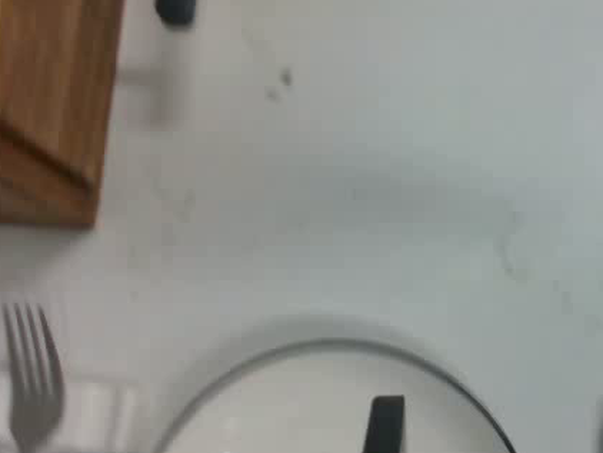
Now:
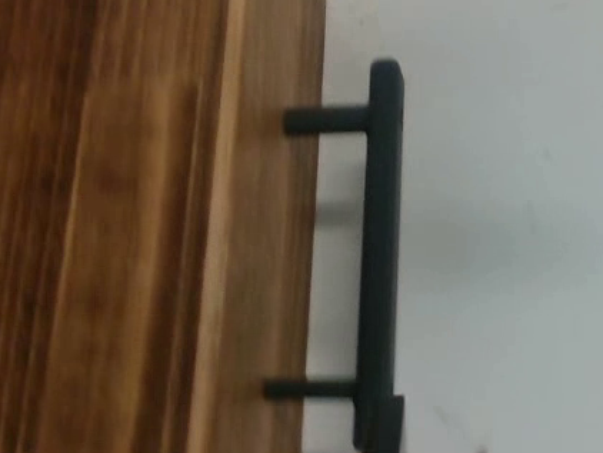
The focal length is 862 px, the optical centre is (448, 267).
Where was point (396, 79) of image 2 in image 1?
out of view
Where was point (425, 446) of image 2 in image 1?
[232, 69]
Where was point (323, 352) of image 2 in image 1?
out of view
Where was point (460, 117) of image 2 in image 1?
out of view
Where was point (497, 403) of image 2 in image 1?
[302, 37]
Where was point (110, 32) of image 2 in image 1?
out of view
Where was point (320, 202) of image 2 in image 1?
out of view
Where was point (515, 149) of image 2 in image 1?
out of view
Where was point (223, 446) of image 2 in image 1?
out of view
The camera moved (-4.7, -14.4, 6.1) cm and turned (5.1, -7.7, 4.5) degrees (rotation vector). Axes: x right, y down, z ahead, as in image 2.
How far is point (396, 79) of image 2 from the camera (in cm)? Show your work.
Match in image 1: out of view, so can't triangulate
Depth ≈ 39.3 cm
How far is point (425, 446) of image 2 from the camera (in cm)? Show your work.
Match in image 1: (232, 69)
Lens distortion: small
Corrected for the turn = (232, 69) rotated by (-5.1, 7.7, -4.5) degrees = (343, 165)
Parallax in y = 165 - 446 = -281 px
Pixels from centre = 165 - 267 = -102 px
Depth = (focal length × move down - pixels from centre × move ahead) / parallax = (862 × (-14.4) - (-102) × 6.1) / (-281) = (-12412.8 - (-622.2)) / (-281) = -11790.6 / (-281) = 42.0 cm
